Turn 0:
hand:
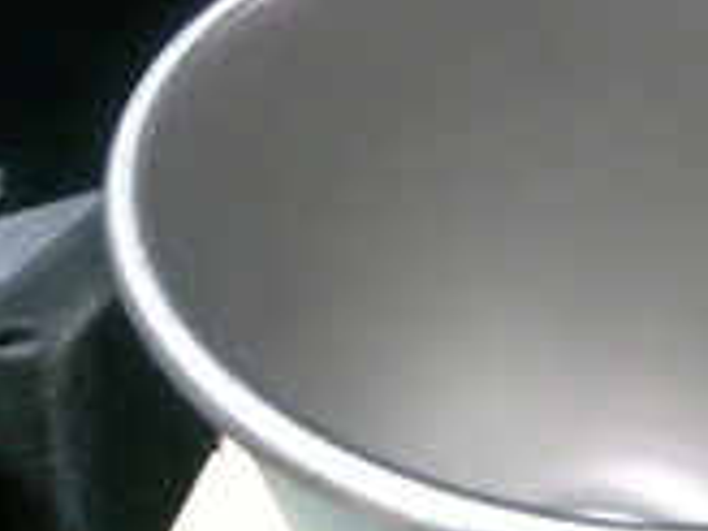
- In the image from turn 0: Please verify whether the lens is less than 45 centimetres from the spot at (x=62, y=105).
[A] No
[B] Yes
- [A]
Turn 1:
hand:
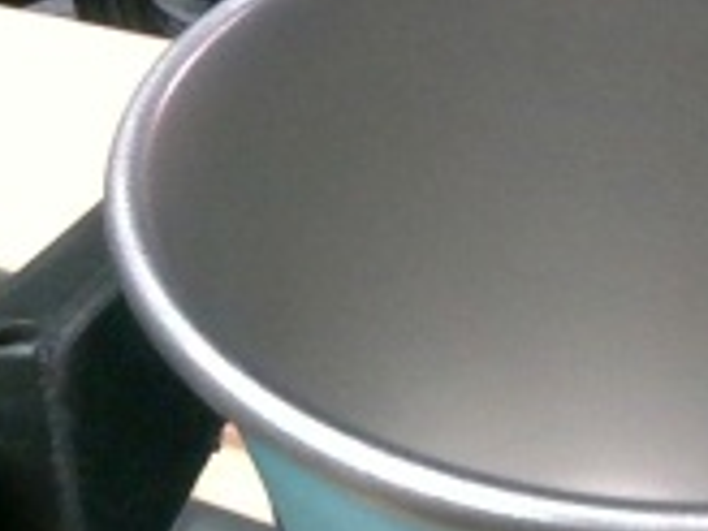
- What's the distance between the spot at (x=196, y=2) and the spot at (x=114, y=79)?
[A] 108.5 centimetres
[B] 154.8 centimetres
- [A]
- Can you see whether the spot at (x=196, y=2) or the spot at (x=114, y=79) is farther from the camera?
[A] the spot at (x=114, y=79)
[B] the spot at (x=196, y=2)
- [B]
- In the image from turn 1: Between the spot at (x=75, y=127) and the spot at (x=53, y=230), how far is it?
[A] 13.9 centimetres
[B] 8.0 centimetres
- [B]
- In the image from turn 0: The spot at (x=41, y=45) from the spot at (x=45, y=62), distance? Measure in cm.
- 1.9 centimetres
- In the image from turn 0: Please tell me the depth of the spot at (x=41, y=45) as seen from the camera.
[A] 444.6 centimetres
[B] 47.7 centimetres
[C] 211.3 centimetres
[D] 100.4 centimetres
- [D]
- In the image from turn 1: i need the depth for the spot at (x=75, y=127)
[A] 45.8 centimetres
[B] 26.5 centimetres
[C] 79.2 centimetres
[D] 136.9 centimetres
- [A]
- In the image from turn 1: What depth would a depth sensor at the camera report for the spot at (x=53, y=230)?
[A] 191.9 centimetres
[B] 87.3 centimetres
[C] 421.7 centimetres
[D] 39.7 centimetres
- [D]
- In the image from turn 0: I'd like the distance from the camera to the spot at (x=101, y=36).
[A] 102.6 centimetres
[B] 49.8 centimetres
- [A]
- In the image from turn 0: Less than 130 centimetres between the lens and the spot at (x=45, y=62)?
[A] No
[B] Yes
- [B]
